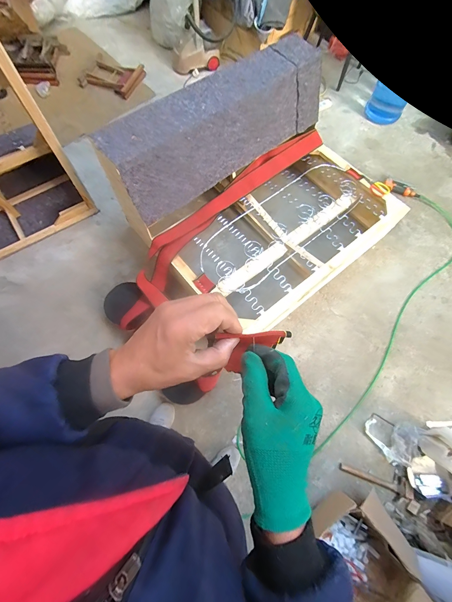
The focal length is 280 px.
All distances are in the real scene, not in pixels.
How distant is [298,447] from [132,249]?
1511 millimetres

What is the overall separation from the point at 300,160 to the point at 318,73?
38.6 cm

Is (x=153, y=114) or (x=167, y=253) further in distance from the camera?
(x=167, y=253)

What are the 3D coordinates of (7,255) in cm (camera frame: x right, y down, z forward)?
(-122.7, -25.6, 157.8)

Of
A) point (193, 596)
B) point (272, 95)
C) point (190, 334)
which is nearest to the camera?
point (193, 596)

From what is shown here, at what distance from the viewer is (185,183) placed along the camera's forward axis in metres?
1.30

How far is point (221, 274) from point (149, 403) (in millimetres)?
702

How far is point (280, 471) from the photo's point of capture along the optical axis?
0.27 metres

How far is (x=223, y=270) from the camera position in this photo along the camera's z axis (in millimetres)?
1375

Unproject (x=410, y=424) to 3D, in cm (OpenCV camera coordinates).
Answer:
(87.6, 58.5, 133.2)

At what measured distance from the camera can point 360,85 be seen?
2.09 metres

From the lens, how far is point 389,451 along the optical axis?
1292 millimetres

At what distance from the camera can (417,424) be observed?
1.33 metres

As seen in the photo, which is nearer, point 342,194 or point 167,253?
point 167,253

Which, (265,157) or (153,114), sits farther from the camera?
(265,157)

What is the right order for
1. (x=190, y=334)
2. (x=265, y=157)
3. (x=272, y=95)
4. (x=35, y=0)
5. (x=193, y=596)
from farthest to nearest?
(x=35, y=0) → (x=265, y=157) → (x=272, y=95) → (x=190, y=334) → (x=193, y=596)

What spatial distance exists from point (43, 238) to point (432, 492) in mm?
2338

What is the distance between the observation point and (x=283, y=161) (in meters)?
1.54

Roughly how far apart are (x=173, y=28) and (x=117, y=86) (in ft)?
1.67

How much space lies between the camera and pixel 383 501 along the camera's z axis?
1.24 m

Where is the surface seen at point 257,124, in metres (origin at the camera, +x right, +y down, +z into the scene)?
(0.147, -0.832, 1.324)

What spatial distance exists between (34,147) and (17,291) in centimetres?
76.3

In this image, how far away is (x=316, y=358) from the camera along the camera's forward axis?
1.49 meters
